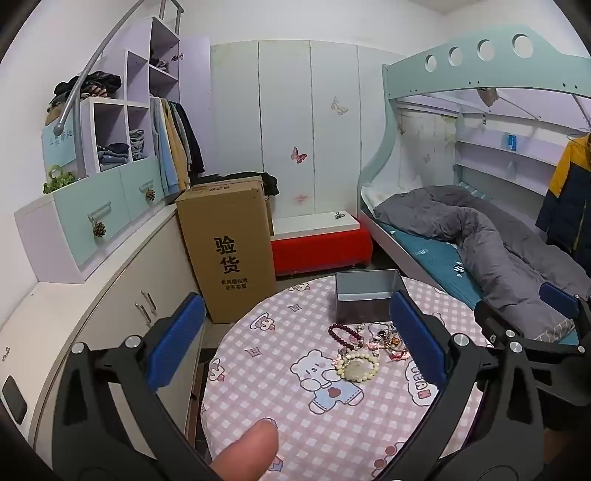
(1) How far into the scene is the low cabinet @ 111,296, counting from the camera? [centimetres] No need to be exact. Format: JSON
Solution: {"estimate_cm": 48}
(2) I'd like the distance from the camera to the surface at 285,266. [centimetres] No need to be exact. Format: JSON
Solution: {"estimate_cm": 165}
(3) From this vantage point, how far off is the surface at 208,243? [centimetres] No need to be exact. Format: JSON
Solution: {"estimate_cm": 112}
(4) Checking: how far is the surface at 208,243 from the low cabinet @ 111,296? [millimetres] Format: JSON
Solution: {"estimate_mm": 654}
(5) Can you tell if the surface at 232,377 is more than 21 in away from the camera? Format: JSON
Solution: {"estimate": false}
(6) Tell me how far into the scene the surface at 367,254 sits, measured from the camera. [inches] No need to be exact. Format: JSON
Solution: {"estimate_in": 68}
